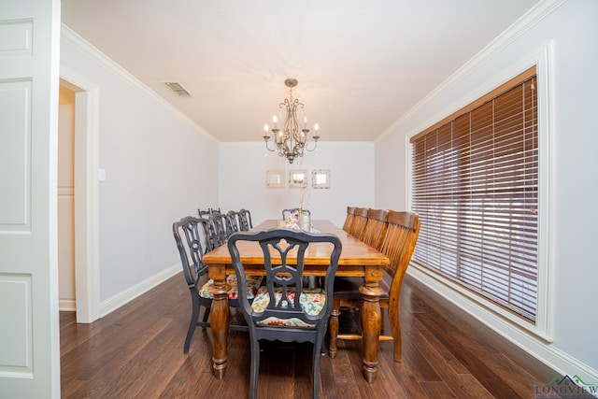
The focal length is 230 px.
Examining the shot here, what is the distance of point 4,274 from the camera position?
114cm

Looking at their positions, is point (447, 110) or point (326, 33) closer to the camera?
point (326, 33)

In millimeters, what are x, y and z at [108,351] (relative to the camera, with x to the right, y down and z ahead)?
(-1341, 1074, 1651)

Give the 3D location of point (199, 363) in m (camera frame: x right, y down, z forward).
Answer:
(-0.65, 1.08, 1.54)

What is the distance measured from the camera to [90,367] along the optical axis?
1.50 metres

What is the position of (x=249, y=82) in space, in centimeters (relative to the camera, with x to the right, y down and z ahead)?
(-55, -129, 258)

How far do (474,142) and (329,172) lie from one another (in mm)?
3152

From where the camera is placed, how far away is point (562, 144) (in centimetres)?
147

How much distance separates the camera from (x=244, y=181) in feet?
17.4

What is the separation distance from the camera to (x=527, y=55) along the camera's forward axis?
1.71 metres

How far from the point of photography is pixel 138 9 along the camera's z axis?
1.63m

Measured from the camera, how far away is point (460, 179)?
2.48 m

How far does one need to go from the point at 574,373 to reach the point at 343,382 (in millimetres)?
1349

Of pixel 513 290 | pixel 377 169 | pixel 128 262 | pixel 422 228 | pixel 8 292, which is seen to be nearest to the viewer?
pixel 8 292

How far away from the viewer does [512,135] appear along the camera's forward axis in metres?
1.86

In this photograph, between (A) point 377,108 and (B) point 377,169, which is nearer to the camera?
(A) point 377,108

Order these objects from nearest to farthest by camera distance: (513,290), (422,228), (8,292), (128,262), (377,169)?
(8,292)
(513,290)
(128,262)
(422,228)
(377,169)

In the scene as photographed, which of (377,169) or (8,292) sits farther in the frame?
(377,169)

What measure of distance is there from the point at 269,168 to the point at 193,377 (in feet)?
13.9

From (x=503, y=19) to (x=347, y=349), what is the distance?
2.66 m

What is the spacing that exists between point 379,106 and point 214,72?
7.30ft

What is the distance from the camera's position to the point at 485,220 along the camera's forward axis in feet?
6.88

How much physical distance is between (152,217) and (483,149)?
12.1ft
